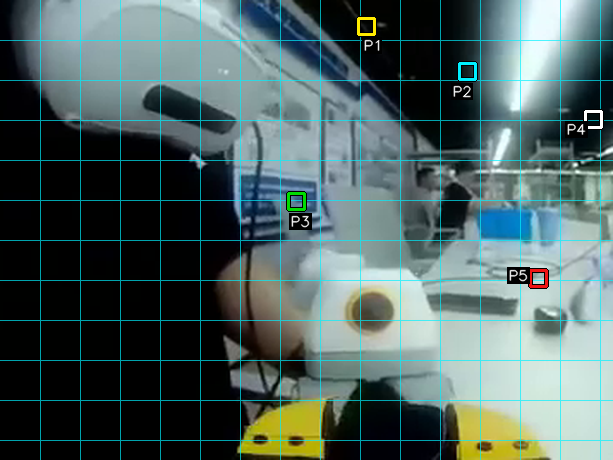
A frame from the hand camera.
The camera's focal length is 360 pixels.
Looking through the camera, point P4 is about 3.8 metres away.
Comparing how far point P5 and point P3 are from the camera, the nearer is point P5.
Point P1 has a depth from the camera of 3.1 metres.
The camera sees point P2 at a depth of 3.6 metres.
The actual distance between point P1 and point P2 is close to 1.4 metres.
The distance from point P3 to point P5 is 1.9 metres.
